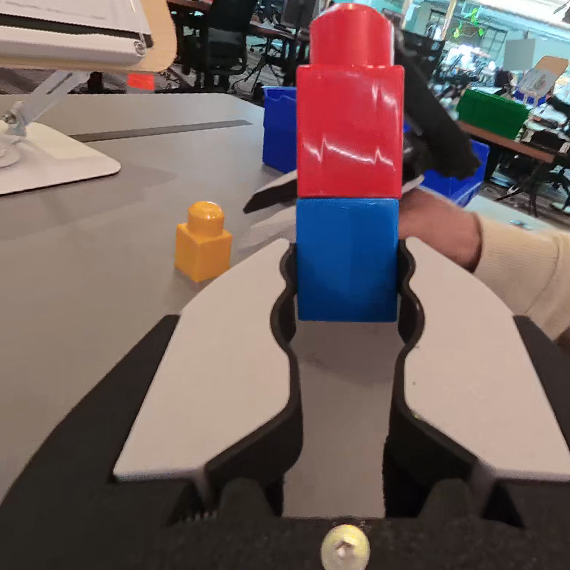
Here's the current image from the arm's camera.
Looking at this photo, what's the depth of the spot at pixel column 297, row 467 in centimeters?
22.1
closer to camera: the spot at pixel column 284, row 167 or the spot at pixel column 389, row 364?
spot at pixel column 389, row 364
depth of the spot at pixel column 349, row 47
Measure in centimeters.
11.1
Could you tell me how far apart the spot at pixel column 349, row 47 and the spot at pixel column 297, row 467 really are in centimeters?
19.8
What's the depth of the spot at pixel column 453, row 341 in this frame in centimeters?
8.1
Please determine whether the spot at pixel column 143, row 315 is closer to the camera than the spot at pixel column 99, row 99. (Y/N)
Y.
